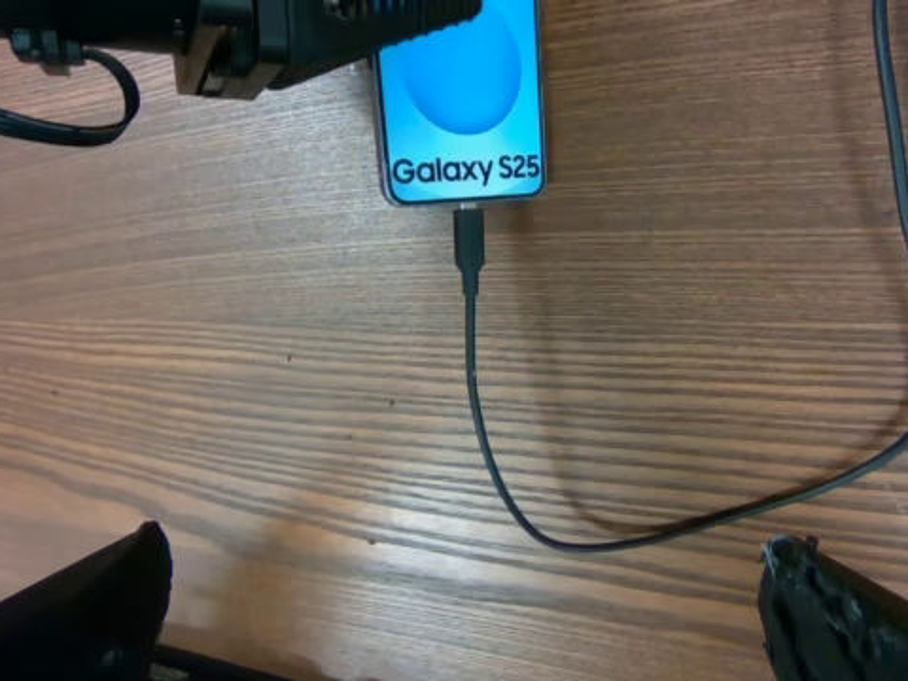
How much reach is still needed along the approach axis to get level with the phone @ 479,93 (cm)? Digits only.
17.2
